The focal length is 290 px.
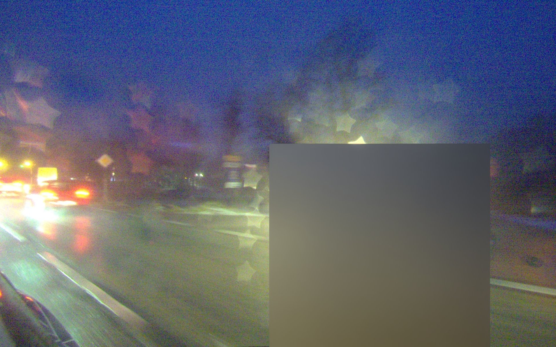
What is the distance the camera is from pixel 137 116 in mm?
28341

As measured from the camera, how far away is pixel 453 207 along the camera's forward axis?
2403 centimetres

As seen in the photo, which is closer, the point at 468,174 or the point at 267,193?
the point at 468,174

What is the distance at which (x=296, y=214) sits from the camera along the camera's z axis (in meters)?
12.9

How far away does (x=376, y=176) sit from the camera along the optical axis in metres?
9.85

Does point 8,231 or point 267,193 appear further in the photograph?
point 267,193

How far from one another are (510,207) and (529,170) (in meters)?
2.72

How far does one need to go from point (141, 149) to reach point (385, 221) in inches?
978

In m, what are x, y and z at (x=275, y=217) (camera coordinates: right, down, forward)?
(0.07, 1.84, 12.09)

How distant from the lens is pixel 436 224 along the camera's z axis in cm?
1111

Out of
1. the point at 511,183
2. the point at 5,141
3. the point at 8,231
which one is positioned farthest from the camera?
the point at 5,141

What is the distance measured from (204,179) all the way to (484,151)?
42477 mm

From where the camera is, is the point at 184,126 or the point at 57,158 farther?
the point at 57,158

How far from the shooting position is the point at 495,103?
66.3 feet

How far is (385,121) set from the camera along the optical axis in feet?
100

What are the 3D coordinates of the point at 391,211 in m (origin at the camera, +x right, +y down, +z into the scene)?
(3.99, 1.30, 9.81)

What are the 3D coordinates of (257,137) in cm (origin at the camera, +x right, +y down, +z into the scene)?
(-144, -299, 2518)

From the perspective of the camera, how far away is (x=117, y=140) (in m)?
29.0

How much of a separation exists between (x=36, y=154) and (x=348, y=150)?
104 feet

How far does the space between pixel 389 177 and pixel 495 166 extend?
15614 mm

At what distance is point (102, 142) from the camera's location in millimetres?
30415

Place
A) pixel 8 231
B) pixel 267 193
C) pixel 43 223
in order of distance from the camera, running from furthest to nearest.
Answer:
pixel 267 193, pixel 43 223, pixel 8 231

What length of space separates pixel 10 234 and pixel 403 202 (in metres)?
12.3
